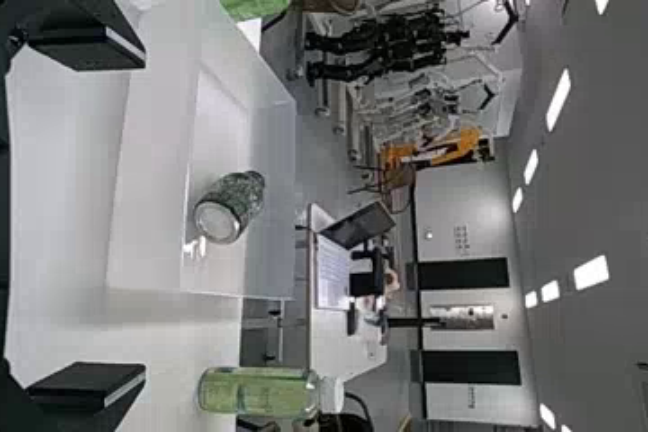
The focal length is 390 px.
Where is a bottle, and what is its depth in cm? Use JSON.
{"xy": [270, 391], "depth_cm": 46.3}
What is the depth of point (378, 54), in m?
3.314
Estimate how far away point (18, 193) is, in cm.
29.8
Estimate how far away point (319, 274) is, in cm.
125.8
